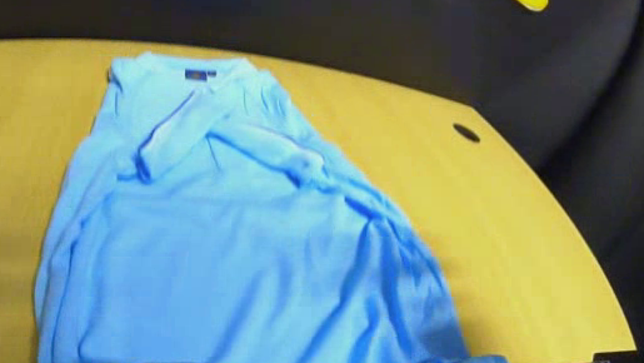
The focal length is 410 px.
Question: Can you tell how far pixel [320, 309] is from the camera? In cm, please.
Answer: The camera is 25.8 cm from pixel [320, 309].

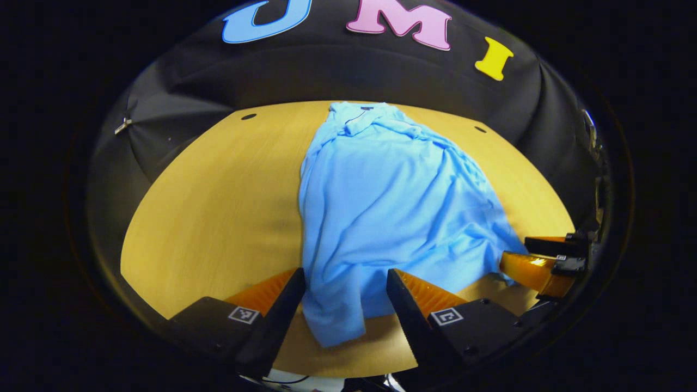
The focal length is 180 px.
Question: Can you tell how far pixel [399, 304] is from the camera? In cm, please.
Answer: The camera is 9.9 cm from pixel [399, 304].

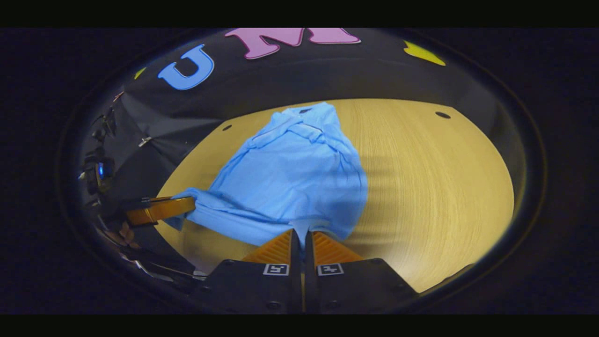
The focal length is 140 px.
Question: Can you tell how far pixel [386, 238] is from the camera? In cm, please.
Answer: The camera is 15.2 cm from pixel [386, 238].

